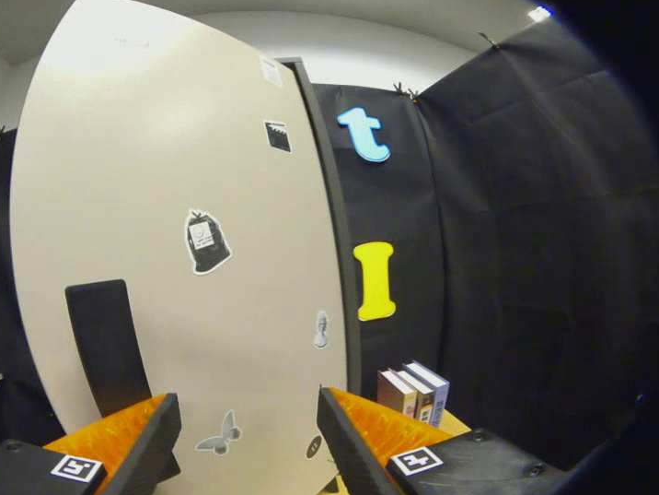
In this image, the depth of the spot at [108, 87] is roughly 14 cm.
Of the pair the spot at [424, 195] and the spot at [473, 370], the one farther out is the spot at [424, 195].
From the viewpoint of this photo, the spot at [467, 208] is 105 cm away.
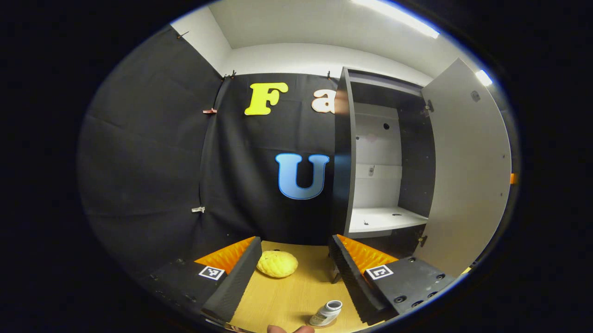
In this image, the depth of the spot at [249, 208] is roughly 88 cm.
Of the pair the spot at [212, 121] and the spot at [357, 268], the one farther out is the spot at [212, 121].
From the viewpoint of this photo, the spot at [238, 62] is 96 cm away.
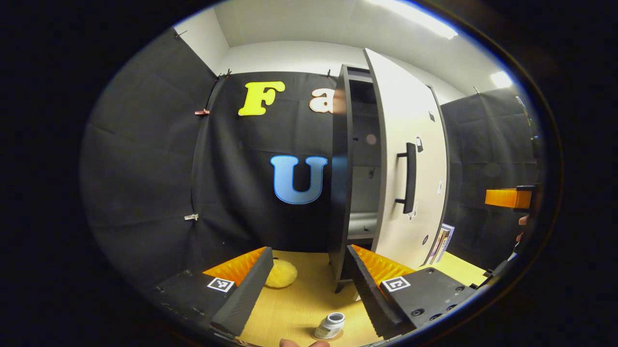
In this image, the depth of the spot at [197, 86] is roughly 63 cm.
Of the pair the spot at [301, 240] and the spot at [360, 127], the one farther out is the spot at [301, 240].
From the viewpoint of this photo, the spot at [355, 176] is 70 cm away.
